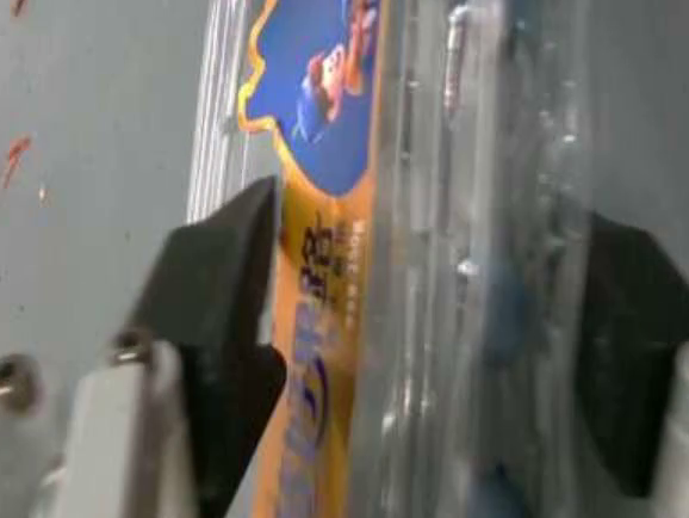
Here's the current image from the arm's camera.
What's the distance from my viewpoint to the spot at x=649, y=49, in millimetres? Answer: It's roughly 128 mm from the lens.
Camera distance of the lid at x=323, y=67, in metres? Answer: Looks like 0.124 m.
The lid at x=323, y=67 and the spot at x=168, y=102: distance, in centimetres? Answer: ~12.0 cm
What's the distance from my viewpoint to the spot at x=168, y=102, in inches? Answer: The spot at x=168, y=102 sits about 8.9 in away.
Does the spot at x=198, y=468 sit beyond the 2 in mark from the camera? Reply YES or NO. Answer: YES
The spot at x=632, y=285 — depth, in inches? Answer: About 3.6 in from the camera.
